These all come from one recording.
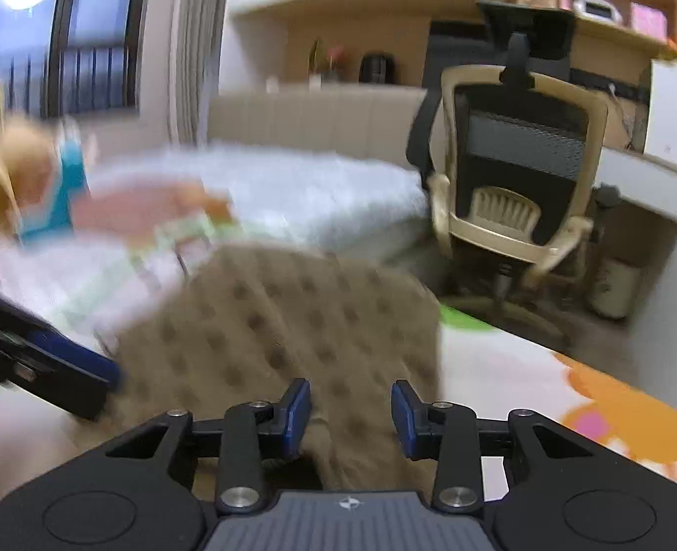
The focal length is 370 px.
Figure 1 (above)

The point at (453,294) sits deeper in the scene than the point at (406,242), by 28 centimeters.
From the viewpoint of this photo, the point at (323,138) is 154 centimeters away.
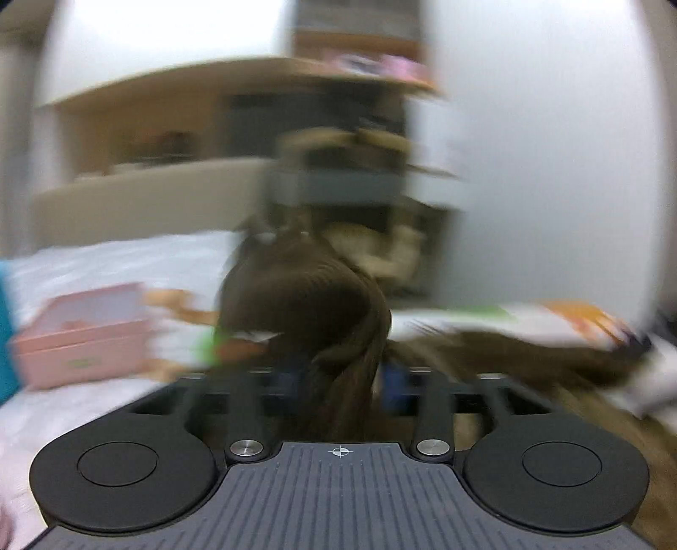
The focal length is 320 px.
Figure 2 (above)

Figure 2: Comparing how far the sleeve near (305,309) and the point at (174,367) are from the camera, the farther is the point at (174,367).
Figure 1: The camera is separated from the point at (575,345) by 123 centimeters.
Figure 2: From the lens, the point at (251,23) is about 112 centimeters away.
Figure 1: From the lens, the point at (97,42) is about 180 centimeters away.
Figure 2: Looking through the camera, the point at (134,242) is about 113 centimeters away.
